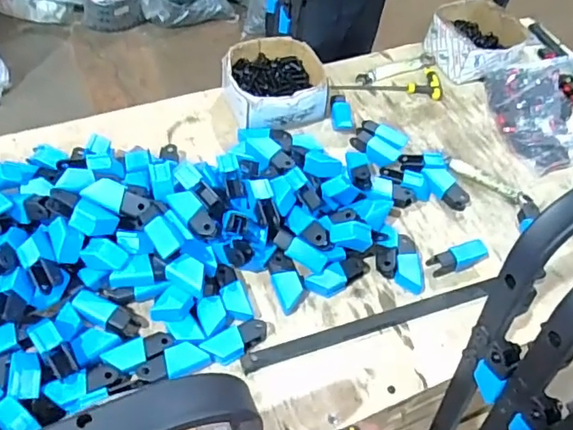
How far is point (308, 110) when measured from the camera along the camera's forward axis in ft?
2.933

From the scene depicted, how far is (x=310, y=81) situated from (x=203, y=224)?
0.396 m

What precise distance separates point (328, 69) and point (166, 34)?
1508 millimetres

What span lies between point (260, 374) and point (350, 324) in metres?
0.138

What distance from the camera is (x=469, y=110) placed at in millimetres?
1004

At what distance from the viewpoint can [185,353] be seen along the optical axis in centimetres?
64.6

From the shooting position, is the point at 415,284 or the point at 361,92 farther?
the point at 361,92

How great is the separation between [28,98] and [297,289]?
1.768 m

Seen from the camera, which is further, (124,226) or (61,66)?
(61,66)

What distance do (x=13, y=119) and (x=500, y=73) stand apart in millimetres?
1730

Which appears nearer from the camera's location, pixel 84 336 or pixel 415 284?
pixel 84 336

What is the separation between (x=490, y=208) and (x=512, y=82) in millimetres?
309

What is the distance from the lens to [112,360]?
636 mm

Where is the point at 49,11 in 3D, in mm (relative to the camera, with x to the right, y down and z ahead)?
(-1037, -890, 2331)

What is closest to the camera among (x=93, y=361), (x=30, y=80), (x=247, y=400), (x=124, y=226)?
(x=247, y=400)

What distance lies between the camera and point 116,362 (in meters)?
0.634

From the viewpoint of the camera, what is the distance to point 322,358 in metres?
0.670

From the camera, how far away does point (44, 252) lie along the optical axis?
0.651m

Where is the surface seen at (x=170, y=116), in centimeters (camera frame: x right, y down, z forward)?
(-20.2, -17.1, 92.7)

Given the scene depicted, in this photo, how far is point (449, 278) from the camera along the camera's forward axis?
2.509 feet

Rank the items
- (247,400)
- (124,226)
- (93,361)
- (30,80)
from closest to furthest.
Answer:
1. (247,400)
2. (93,361)
3. (124,226)
4. (30,80)

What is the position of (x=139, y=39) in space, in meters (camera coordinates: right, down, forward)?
(-0.618, -0.739, 2.241)

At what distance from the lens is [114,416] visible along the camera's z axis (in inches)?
12.65
